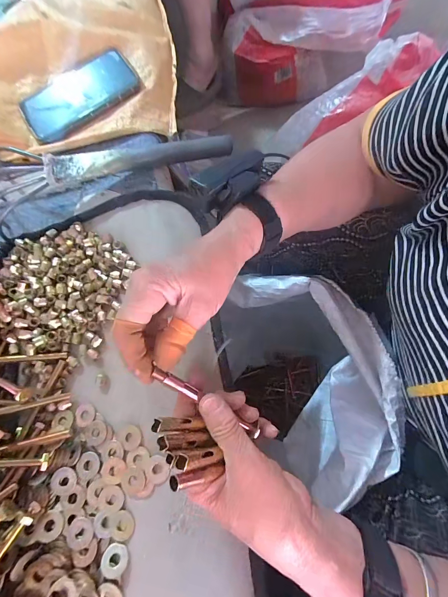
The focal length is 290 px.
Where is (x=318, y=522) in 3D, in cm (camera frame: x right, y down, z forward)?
(6.6, 15.5, 20.1)

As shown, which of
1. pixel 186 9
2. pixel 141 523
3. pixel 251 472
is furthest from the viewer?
pixel 186 9

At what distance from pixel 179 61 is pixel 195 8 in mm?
121

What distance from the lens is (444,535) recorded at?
0.261 m

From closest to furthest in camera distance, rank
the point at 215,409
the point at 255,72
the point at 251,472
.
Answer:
1. the point at 251,472
2. the point at 215,409
3. the point at 255,72

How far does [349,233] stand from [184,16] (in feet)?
2.708

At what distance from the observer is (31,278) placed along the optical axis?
1.022ft

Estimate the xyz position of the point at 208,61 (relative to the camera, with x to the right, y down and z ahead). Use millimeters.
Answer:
(-48, -722, 882)

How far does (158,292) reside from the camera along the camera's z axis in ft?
0.668

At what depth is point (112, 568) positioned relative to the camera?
0.767ft

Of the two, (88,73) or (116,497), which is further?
(88,73)

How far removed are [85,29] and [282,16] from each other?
2.131 feet

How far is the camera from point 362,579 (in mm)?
183

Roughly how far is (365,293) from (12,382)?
1.347ft

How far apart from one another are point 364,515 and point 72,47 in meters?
0.677

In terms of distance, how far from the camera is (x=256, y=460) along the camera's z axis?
7.68 inches

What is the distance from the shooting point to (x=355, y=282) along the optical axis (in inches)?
14.67

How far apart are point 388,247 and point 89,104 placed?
0.434m

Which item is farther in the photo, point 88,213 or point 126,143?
point 126,143

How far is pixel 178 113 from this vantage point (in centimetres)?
88.7

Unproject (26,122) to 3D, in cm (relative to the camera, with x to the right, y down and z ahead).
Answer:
(-27.0, -24.1, 39.7)

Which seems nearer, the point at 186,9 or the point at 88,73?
the point at 88,73

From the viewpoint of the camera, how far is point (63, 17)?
0.396m
